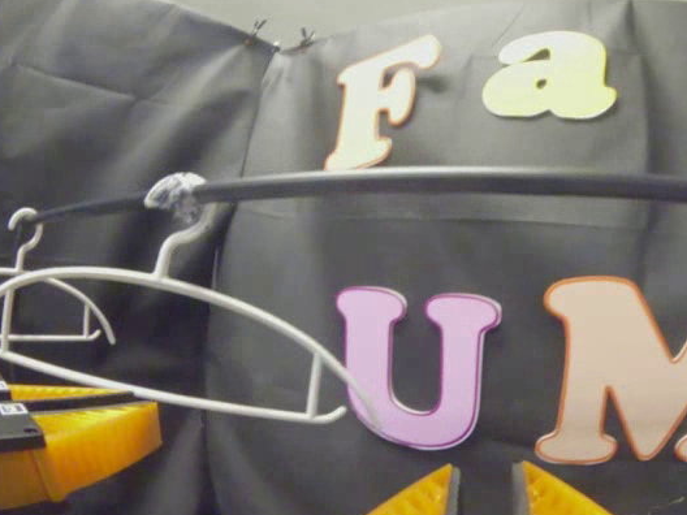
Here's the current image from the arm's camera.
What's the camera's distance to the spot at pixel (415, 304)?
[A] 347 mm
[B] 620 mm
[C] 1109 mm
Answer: B
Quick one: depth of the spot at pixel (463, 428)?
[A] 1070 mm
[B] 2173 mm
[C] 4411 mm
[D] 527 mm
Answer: D
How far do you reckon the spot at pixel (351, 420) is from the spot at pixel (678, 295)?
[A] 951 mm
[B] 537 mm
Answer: B
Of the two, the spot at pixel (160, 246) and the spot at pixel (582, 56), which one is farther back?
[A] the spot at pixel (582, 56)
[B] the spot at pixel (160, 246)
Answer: B
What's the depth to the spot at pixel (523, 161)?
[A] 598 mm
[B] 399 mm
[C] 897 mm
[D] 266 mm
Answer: A
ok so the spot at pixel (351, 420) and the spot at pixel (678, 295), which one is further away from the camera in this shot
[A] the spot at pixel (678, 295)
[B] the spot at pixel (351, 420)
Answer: B
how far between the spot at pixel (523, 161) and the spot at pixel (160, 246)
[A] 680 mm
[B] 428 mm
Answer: A
